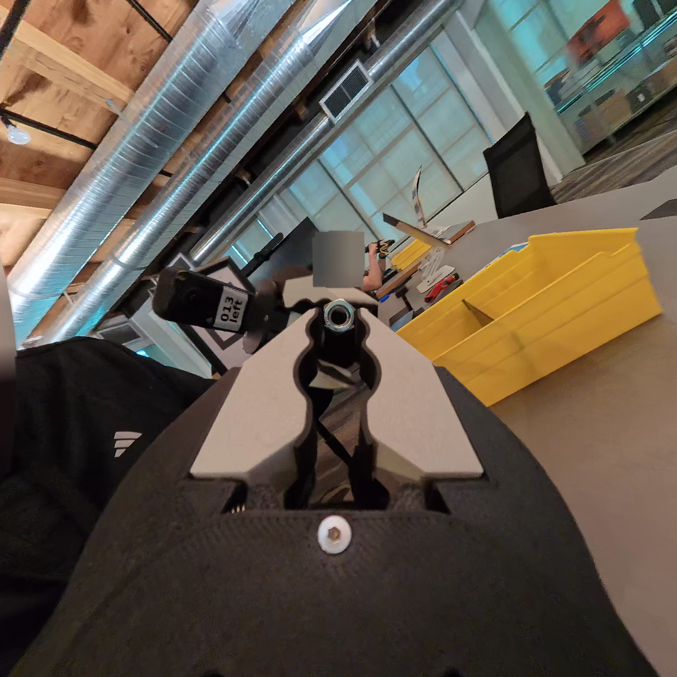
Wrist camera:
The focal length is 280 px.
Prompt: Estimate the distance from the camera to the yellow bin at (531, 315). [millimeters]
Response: 317

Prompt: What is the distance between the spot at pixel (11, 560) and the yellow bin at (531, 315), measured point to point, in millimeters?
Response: 515

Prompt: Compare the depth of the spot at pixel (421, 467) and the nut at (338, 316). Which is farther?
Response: nut at (338, 316)

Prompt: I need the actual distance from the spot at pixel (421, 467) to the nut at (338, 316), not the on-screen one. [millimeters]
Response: 92

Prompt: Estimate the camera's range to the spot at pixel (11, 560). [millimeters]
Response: 217

